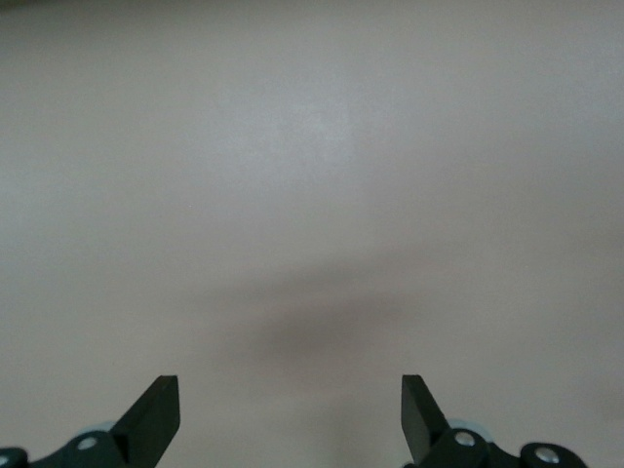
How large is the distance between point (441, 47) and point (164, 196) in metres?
0.479

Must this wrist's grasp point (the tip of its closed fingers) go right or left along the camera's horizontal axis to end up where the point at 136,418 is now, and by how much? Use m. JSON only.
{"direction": "left", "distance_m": 0.046}

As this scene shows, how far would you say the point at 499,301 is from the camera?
616 millimetres

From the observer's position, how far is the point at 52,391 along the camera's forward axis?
62.8cm

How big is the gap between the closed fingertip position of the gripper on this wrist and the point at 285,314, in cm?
45.6

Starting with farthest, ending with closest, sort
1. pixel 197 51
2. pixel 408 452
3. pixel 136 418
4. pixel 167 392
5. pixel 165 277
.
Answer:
1. pixel 408 452
2. pixel 165 277
3. pixel 197 51
4. pixel 167 392
5. pixel 136 418

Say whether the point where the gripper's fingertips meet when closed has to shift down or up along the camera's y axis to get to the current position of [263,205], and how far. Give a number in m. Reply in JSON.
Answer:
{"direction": "up", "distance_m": 0.114}

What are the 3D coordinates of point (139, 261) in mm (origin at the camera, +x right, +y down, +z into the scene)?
(-279, 38, 601)

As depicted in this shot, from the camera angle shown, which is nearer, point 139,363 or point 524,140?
point 524,140

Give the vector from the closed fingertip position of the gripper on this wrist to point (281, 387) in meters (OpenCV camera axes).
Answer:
(-0.046, 0.188, 0.467)

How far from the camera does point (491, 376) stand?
633mm

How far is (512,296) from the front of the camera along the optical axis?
0.615m

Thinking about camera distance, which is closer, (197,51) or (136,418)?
(136,418)

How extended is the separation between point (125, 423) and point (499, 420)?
697mm

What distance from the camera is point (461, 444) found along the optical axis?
0.102 meters

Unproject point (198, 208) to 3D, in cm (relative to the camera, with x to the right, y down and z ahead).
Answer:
(-18.2, -4.7, 59.0)

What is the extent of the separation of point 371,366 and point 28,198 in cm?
61.0

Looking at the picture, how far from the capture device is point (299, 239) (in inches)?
23.57

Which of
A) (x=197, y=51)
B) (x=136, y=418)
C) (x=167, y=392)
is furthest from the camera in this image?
(x=197, y=51)

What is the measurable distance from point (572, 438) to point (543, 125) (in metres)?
0.534

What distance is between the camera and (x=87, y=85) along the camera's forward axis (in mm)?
564

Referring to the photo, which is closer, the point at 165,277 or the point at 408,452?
the point at 165,277

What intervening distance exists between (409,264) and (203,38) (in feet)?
1.531

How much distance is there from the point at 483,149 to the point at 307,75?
0.293 meters

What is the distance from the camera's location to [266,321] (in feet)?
2.021

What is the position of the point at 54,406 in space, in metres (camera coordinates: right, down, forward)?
(-0.440, 0.283, 0.631)

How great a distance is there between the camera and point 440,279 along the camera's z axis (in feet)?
2.002
